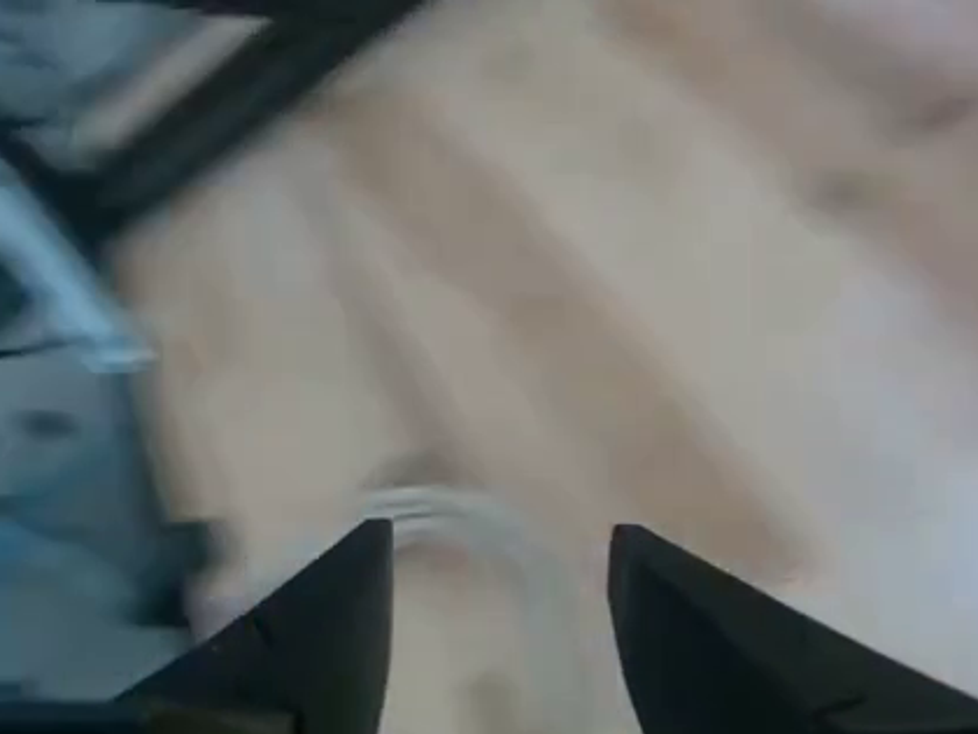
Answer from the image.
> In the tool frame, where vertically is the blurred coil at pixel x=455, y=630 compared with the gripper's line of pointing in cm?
Should be 13.4 cm down.
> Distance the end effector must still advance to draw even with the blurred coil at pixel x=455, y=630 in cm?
Looks like 17.0 cm.
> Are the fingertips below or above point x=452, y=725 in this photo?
In the photo, the fingertips are above point x=452, y=725.
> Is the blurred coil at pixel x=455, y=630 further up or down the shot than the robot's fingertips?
The blurred coil at pixel x=455, y=630 is further down in the shot.
